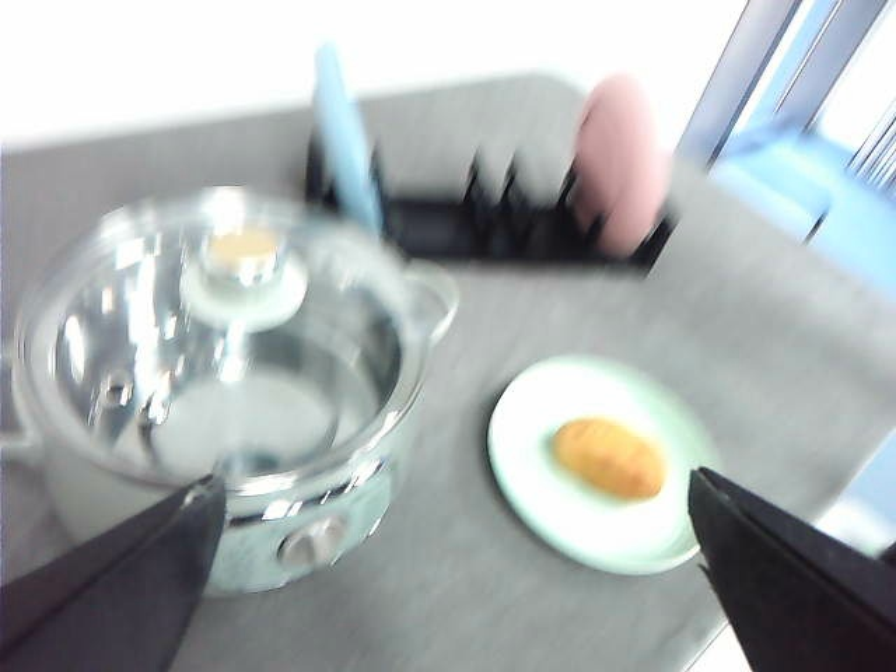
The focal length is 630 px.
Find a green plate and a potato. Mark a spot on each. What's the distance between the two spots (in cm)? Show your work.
Green plate: pixel (608, 532), depth: about 51.7 cm
Potato: pixel (618, 461), depth: about 50.5 cm
Gap across the image: about 6.0 cm
Depth gap = 51.7 - 50.5 = 1.2 cm
Total distance = sqrt(gap across the image^2 + depth gap^2) = sqrt(6.0^2 + 1.2^2) = 6.1 cm
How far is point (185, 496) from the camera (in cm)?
9.9
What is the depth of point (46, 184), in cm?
66.4
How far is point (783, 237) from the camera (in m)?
0.942
